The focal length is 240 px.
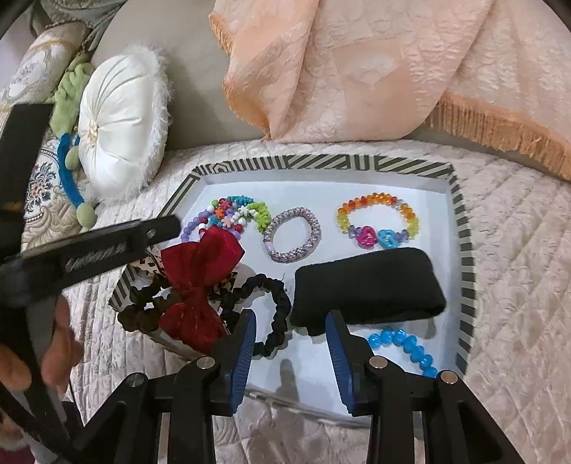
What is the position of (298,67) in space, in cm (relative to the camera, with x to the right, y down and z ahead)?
(1.7, -22.2, 26.6)

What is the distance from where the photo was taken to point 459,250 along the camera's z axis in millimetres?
152

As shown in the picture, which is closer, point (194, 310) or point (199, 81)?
point (194, 310)

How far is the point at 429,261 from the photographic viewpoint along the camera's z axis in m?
0.145

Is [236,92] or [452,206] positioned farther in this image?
[236,92]

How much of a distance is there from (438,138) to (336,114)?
0.142 metres

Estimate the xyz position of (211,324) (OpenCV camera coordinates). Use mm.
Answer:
(-60, 73, 176)

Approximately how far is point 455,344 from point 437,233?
0.341 feet

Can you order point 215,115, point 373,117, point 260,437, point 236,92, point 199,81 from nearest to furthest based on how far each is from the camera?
point 260,437, point 373,117, point 236,92, point 199,81, point 215,115

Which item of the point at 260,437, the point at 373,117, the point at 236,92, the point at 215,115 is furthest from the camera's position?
the point at 215,115

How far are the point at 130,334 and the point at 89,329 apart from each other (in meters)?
0.115

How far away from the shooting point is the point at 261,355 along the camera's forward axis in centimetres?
16.8

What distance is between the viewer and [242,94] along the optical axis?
0.320m

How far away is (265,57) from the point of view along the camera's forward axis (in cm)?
26.3

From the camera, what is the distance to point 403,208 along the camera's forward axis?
0.685ft

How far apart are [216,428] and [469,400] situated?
6.90 inches

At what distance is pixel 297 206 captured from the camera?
0.846 feet

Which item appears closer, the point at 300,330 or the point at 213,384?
the point at 213,384

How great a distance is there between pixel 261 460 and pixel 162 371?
0.415 ft

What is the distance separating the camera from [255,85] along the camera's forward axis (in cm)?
30.6

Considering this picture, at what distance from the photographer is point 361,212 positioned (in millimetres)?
226

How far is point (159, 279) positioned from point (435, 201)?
29.4cm

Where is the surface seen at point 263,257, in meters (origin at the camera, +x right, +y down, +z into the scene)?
(-0.021, 0.024, 0.228)
